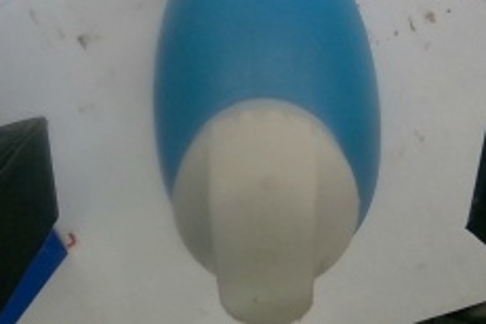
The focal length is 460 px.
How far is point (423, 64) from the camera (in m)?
0.253
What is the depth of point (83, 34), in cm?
26.8
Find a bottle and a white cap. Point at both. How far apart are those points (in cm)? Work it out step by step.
Bottle: pixel (266, 93), depth ≈ 8.9 cm
White cap: pixel (266, 188), depth ≈ 7.2 cm
Offset in the image plane ≈ 1.5 cm
Depth offset = 8.9 - 7.2 = 1.7 cm
Straight-line distance = √(offset in the image plane² + depth offset²) = √(1.5² + 1.7²) = 2.3 cm
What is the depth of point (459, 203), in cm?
27.4
